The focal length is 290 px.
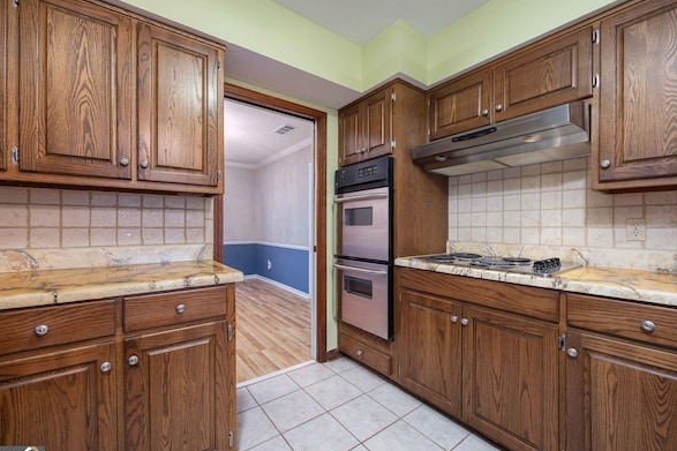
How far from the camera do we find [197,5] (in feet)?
4.95

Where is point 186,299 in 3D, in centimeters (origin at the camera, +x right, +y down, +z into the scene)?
(-64, 31, 121)

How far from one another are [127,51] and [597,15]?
226 cm

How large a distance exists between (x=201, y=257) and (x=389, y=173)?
1.36 m

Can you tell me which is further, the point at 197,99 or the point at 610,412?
the point at 197,99

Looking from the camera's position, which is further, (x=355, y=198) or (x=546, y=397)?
(x=355, y=198)

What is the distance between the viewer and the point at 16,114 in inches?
45.9

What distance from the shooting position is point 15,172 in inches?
46.3

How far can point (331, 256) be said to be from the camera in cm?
251

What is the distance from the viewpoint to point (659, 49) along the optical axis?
1238 mm

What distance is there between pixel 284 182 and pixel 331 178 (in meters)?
2.86

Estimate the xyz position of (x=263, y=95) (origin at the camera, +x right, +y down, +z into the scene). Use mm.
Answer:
(-545, -952, 2107)

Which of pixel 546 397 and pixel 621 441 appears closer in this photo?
pixel 621 441

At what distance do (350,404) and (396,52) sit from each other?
2331 millimetres

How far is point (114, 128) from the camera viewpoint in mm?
1344

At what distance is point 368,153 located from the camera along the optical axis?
7.28 ft

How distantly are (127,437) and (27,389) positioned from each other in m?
0.38

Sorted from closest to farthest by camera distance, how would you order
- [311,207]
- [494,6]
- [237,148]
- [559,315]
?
1. [559,315]
2. [494,6]
3. [311,207]
4. [237,148]

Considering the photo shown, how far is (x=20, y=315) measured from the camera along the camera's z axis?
94 centimetres

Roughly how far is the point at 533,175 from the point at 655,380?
4.04 ft

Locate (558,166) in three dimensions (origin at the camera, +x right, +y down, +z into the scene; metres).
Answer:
(1.35, -0.36, 1.76)

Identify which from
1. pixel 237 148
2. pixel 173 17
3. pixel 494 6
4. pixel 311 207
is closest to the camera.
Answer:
pixel 173 17

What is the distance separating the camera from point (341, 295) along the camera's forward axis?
2413 millimetres
